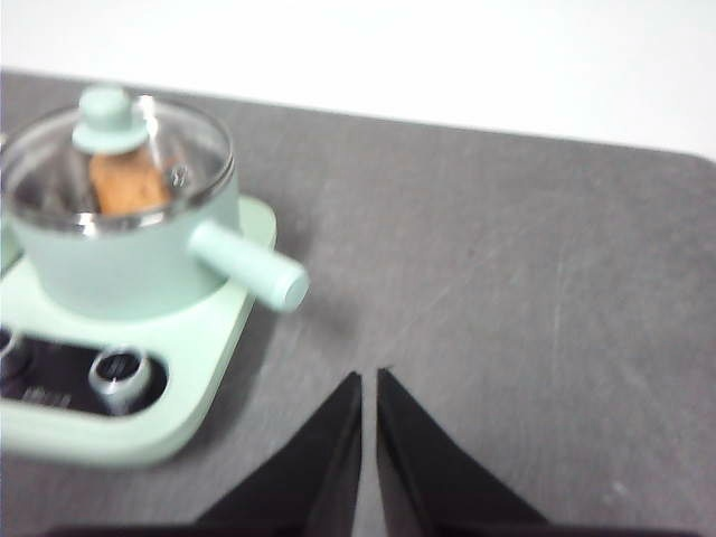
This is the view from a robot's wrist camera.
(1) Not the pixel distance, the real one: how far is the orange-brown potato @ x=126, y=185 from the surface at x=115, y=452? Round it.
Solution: Straight line: 18 centimetres.
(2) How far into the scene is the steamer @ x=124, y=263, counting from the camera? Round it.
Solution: About 33 centimetres from the camera.
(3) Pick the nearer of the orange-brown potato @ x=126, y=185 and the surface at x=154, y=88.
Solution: The orange-brown potato @ x=126, y=185.
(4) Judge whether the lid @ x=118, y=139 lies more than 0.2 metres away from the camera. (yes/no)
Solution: yes
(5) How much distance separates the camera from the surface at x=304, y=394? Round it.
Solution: It's 40 centimetres away.
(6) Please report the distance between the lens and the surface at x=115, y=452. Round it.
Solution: That's 30 centimetres.
